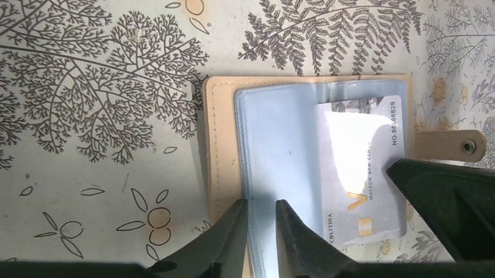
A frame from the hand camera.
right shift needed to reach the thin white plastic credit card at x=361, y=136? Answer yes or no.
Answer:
yes
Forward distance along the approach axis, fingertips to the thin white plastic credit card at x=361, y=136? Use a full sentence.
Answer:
Along the gripper's pointing direction, the thin white plastic credit card at x=361, y=136 lies ahead of the fingertips by 1.9 inches.
